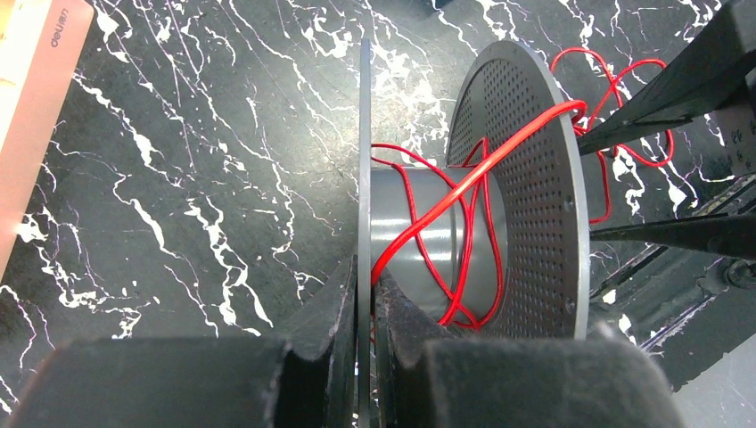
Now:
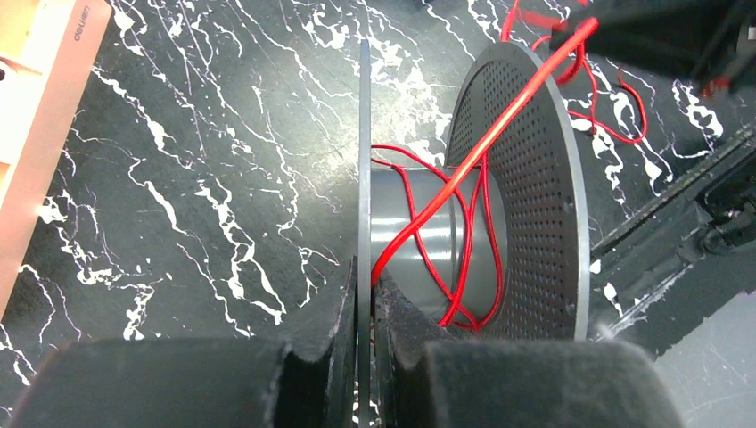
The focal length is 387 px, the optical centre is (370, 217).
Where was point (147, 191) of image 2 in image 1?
[133, 209]
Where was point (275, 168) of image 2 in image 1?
[271, 188]
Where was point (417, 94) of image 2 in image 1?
[425, 108]
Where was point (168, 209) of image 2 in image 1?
[155, 229]
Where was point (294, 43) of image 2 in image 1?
[292, 50]
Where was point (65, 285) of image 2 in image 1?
[46, 308]
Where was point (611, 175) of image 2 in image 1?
[631, 199]
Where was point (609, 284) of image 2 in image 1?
[624, 316]
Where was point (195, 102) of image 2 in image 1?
[185, 114]
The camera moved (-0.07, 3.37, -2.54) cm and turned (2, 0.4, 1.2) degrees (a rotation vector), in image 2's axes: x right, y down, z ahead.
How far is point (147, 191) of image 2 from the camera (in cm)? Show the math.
Match in image 1: (133, 209)
Lens distortion: small
With the camera's turn undone = (133, 209) rotated by (-2, -0.4, -1.2) degrees = (129, 228)
Parallax in y = 228 - 191 = 37 px
Pixels from centre = 228 - 217 = 11 px
Depth = (focal length * move down - pixels from centre * move ahead) / parallax = (387 * 3.37 - 11 * (-2.54)) / 37 = (1304.19 - (-27.94)) / 37 = 1332.13 / 37 = 36.0 cm
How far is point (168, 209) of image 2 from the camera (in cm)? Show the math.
Match in image 1: (155, 229)
Lens distortion: small
With the camera's turn undone = (155, 229) rotated by (-2, -0.4, -1.2) degrees = (151, 247)
Parallax in y = 247 - 209 = 38 px
Pixels from centre = 247 - 217 = 30 px
Depth = (focal length * move down - pixels from centre * move ahead) / parallax = (387 * 3.37 - 30 * (-2.54)) / 38 = (1304.19 - (-76.2)) / 38 = 1380.39 / 38 = 36.3 cm
